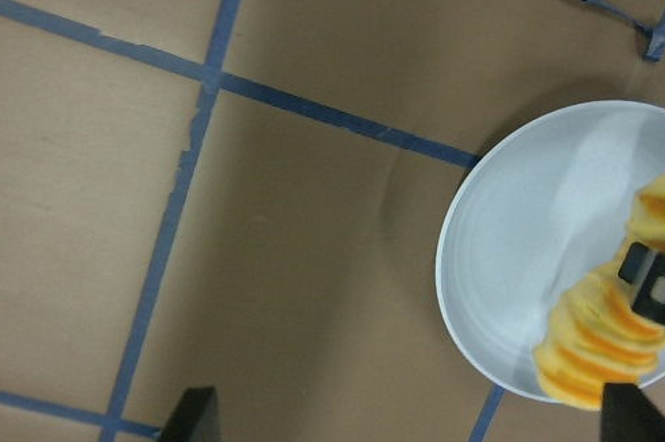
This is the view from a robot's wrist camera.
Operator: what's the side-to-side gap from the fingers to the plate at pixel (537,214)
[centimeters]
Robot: right: 10.9
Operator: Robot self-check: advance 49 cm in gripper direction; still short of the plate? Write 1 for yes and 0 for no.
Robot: 0
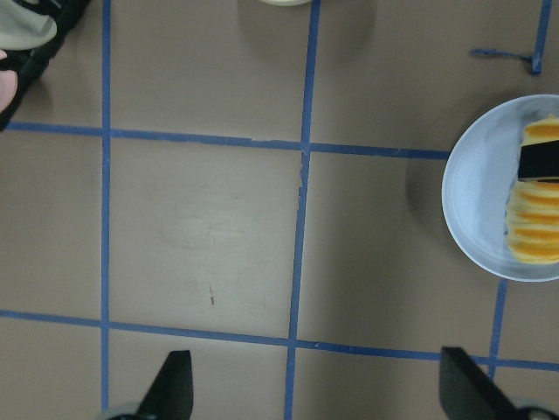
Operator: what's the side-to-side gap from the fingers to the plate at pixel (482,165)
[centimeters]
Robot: right: 21.5
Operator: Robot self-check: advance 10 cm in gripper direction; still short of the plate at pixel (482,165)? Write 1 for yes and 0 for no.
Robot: 1
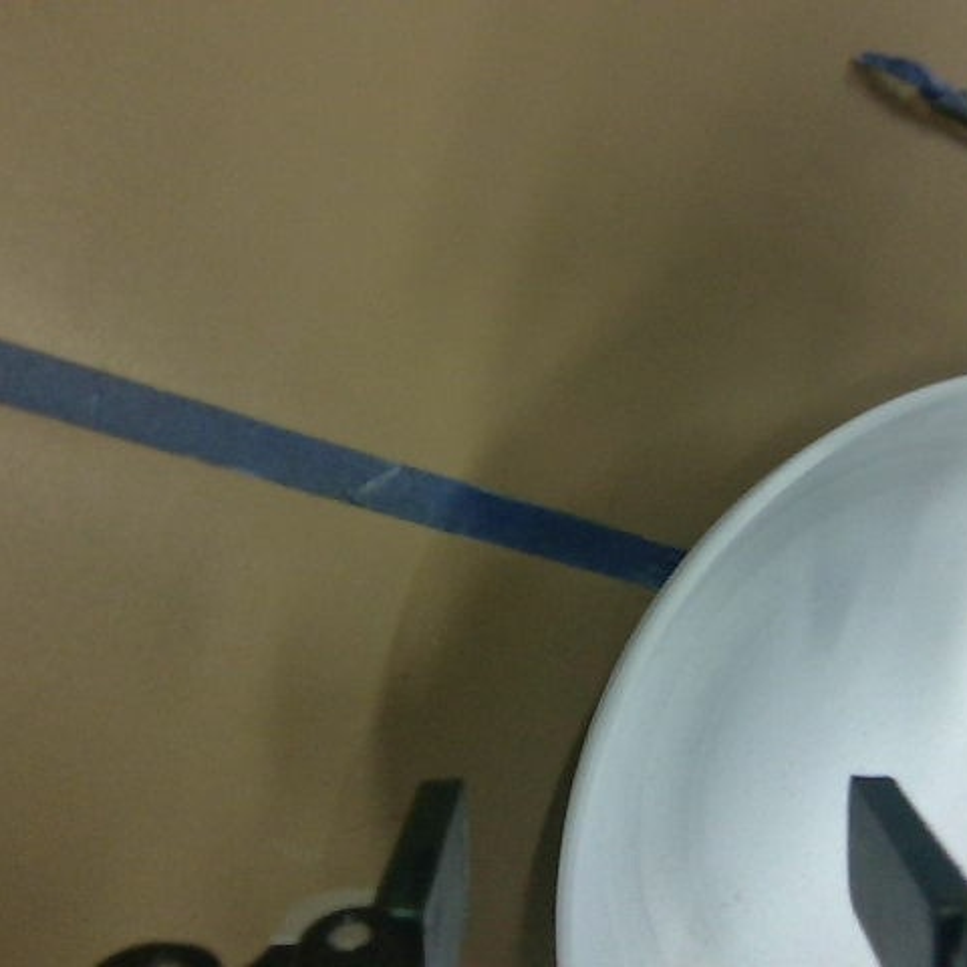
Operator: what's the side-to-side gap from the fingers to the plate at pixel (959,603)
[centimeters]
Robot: right: 8.3
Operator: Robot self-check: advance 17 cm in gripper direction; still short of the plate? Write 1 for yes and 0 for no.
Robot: 0
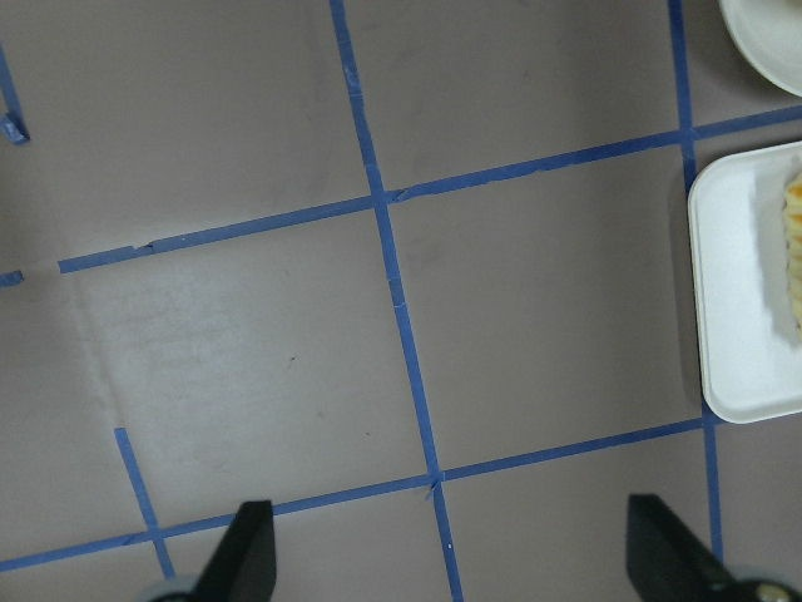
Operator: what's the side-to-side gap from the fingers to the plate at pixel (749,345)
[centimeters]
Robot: right: 27.6
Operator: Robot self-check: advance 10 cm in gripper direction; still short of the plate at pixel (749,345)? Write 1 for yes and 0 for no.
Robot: 1
